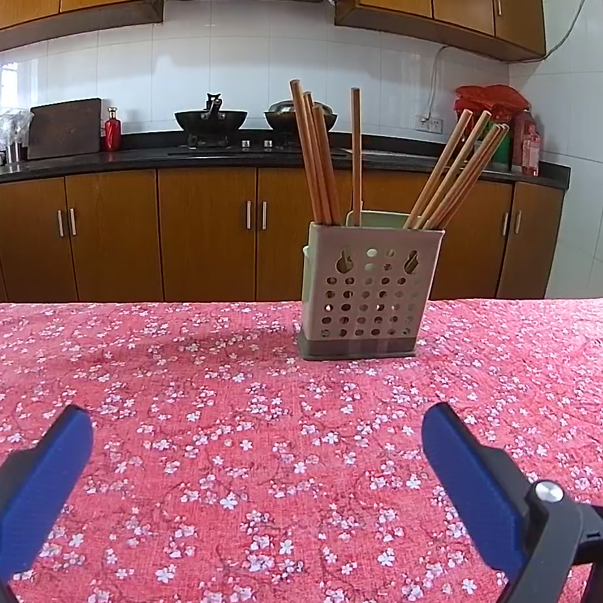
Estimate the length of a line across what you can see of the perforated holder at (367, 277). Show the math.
Physical span ~ 15.4 cm
Edges: (366, 357), (375, 211)
Apparent span = sqrt((375 - 366)**2 + (357 - 211)**2) = 146 px
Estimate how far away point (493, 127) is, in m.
0.28
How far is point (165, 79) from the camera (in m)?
1.77
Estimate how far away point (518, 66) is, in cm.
169.2
